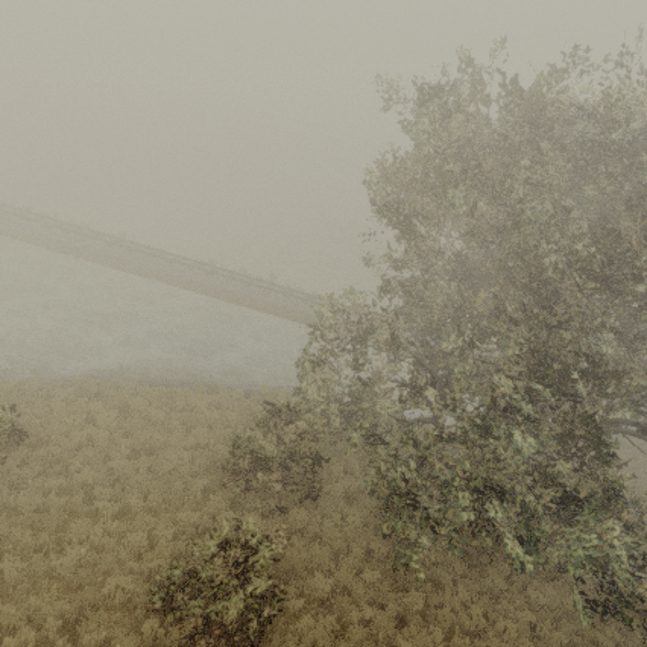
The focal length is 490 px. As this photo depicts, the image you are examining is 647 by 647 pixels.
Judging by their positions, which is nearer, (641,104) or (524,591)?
(641,104)

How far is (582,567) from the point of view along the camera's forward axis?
37.2 ft

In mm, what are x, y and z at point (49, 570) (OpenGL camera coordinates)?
(-6136, -5552, -12648)

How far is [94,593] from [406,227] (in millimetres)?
11625

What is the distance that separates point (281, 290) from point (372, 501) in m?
22.5

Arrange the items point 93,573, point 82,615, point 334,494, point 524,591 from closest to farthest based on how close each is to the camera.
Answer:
point 82,615, point 93,573, point 524,591, point 334,494

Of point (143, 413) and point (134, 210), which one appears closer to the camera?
point (143, 413)

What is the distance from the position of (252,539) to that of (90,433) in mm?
8197

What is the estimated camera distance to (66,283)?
29.9m

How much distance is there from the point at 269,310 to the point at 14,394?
17.9 m

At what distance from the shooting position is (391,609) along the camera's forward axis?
1356 centimetres

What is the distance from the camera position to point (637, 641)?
46.9ft

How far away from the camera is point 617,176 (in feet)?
34.7

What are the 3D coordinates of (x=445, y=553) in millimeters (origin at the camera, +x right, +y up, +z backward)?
(4033, -7292, -15948)

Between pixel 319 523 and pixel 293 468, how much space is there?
1.79 metres

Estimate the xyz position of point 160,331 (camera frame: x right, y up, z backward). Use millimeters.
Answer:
(-8309, -261, -26906)

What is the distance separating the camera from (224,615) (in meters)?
10.7

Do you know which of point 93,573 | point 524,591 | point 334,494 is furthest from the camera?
point 334,494

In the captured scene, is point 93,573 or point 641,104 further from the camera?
point 93,573
